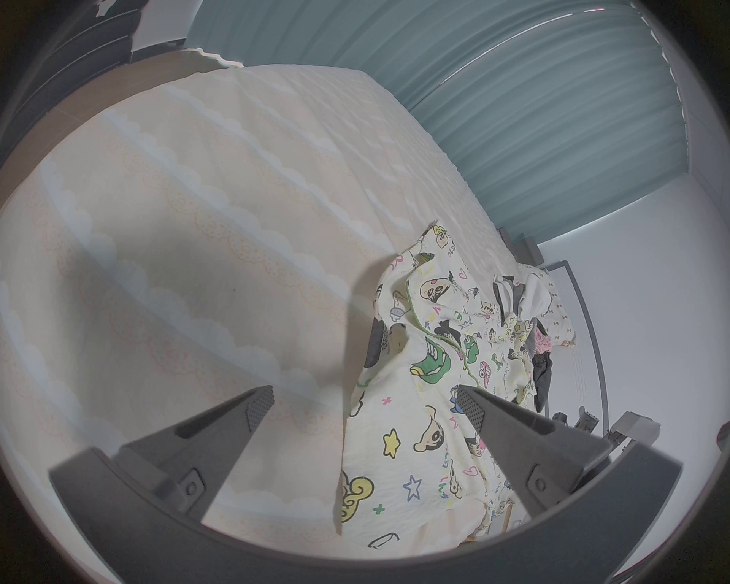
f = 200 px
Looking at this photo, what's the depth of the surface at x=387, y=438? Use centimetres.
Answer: 12.7 cm
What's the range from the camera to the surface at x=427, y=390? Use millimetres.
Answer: 170 mm
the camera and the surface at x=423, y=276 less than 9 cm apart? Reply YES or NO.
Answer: NO
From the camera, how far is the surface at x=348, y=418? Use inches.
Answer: 4.9 in
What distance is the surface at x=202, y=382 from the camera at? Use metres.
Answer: 0.079 m
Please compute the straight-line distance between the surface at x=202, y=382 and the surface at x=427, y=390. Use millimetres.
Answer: 176 mm
